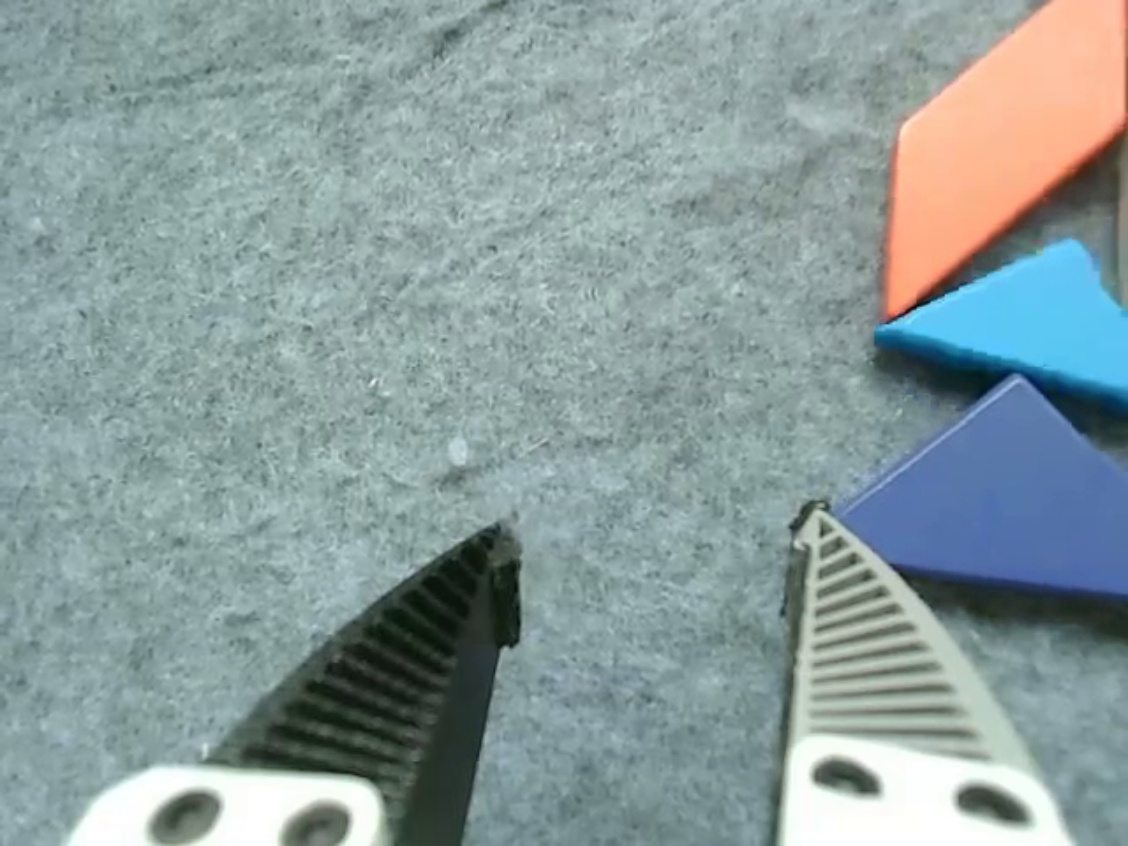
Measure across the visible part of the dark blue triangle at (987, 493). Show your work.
Actual size ≈ 3.2 cm
Opposite edges: (977, 581), (1002, 382)
Size in pixels = sqrt((1002 - 977)^2 + (581 - 382)^2) = 201 px
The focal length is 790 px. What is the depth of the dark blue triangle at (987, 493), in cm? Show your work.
Depth = focal length * actual size / size in pixels = 790 * 3.2 / 201 = 12.6 cm
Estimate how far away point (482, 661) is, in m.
0.111
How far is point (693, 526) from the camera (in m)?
0.147
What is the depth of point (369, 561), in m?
0.163
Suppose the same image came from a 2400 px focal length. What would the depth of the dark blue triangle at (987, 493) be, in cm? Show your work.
Depth = focal length * actual size / size in pixels = 2400 * 3.2 / 201 = 38.2 cm
